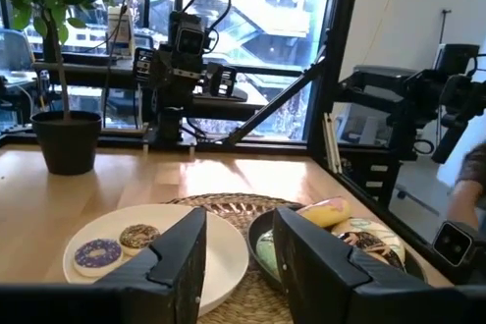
Counting only the direction the gripper points, the black plate at pixel column 260, row 226 is ahead of the jaw tips by twenty-four centimetres.
To reach the black plate at pixel column 260, row 226, the hand has to go right.
Relative to the end effector, the chocolate donut at pixel column 98, row 254 falls on the left.
The distance from the fingertips to the white plate at pixel column 227, row 250 is twenty-six centimetres.
Ignoring sideways offset, the chocolate donut at pixel column 98, row 254 is ahead of the fingertips along the gripper's axis by seventeen centimetres.
